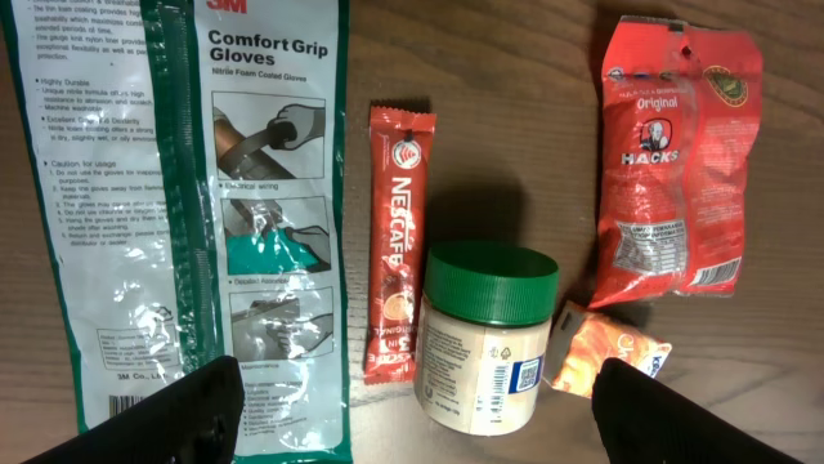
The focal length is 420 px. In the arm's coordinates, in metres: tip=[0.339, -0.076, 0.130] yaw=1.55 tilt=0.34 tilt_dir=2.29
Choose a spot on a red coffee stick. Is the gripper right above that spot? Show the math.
Red coffee stick: at (395, 245)
Spot straight below the gripper: (348, 237)
Error right in the image: about 0.024 m
Error up in the image: about -0.003 m
Image right, in the arm's axes = (cos(yaw), sin(yaw)) = (cos(1.55), sin(1.55)) = (0.021, 1.000)
Image up, in the arm's axes = (-sin(yaw), cos(yaw)) = (-1.000, 0.021)
Move = error right * image right + error up * image up = 0.024 * (0.021, 1.000) + (-0.003) * (-1.000, 0.021) = (0.004, 0.024) m
New position = tip + move = (0.339, -0.076) + (0.004, 0.024) = (0.343, -0.052) m
Length of the move = sqrt(0.004^2 + 0.024^2) = 0.024 m
Lined up (within 0.02 m)? 0.024 >= 0.02, so no
